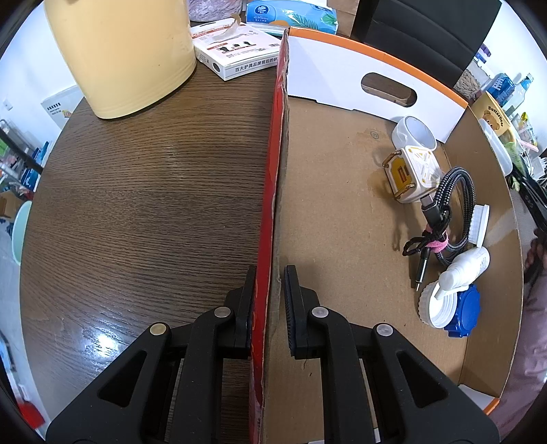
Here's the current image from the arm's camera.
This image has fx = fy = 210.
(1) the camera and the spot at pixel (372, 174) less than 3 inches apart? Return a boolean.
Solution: false
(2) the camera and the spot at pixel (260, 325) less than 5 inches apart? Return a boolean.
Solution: true
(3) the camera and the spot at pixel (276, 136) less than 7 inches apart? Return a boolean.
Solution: true
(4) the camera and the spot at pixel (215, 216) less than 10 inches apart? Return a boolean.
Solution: true
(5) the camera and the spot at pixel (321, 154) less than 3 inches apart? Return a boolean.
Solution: false
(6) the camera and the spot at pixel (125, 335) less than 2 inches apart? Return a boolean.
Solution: false
